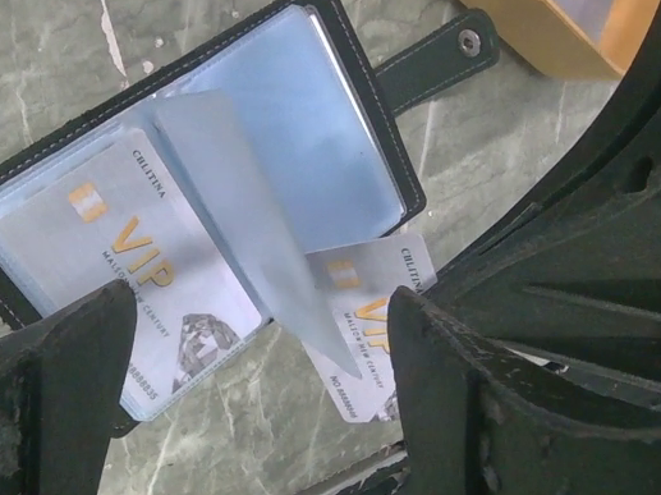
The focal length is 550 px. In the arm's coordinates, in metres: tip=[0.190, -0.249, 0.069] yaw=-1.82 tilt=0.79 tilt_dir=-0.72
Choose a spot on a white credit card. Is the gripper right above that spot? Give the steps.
White credit card: at (365, 269)
Where the gripper would land: (204, 250)
Gap right in the image ~ 0.039 m
Gap up in the image ~ 0.000 m
Image right, in the arm's axes = (cos(yaw), sin(yaw)) = (cos(-1.82), sin(-1.82)) = (-0.247, -0.969)
Image up, in the arm's axes = (-sin(yaw), cos(yaw)) = (0.969, -0.247)
Move = gap right * image right + gap up * image up = 0.039 * (-0.247, -0.969) + 0.000 * (0.969, -0.247) = (-0.010, -0.038) m
Target = tip + move = (0.190, -0.249) + (-0.010, -0.038) = (0.180, -0.287) m
Distance to move = sqrt((-0.010)**2 + (-0.038)**2) = 0.039 m
Lined up (within 0.02 m)? 0.039 >= 0.02, so no
